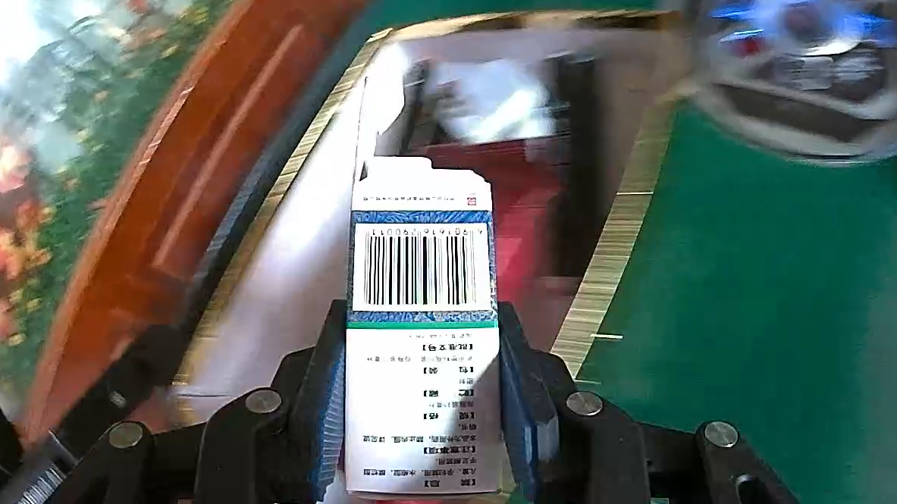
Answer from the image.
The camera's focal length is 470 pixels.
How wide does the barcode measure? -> In reality, the barcode is 0.020 m wide.
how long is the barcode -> The overall length of the barcode works out to 0.032 m.
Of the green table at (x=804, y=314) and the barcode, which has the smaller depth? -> When the green table and the barcode are compared by distance to the camera, the closer is the barcode.
